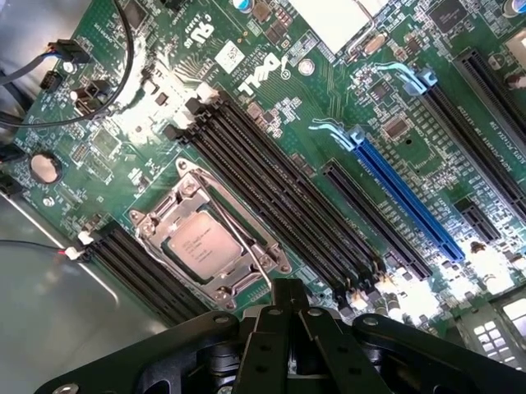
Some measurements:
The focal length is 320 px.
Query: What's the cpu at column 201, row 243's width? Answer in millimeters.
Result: 40 millimeters
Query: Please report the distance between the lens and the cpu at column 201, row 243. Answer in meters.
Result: 0.216 meters
